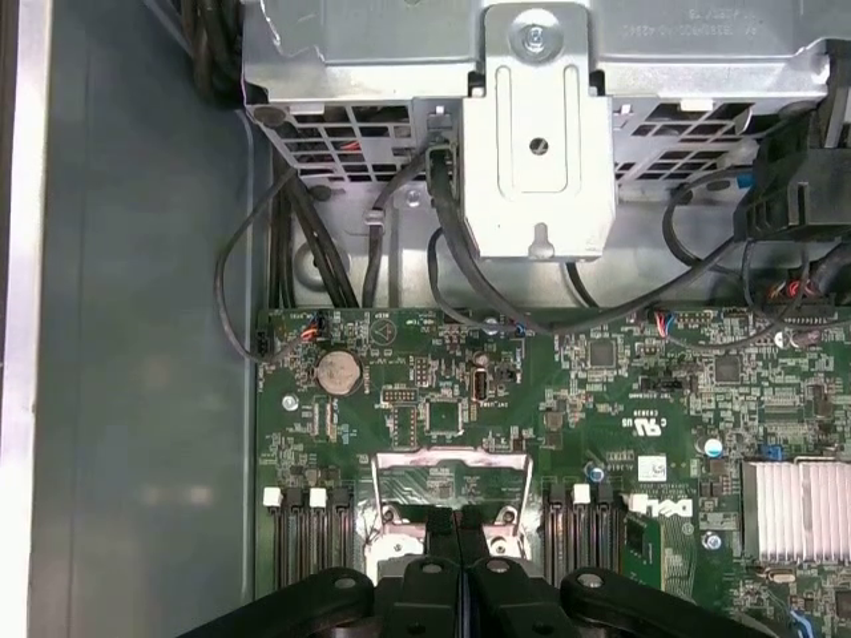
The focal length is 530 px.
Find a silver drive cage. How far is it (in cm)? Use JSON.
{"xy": [539, 133], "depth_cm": 16.9}
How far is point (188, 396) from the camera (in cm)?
18.6
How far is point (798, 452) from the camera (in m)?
0.241
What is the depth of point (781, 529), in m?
0.231
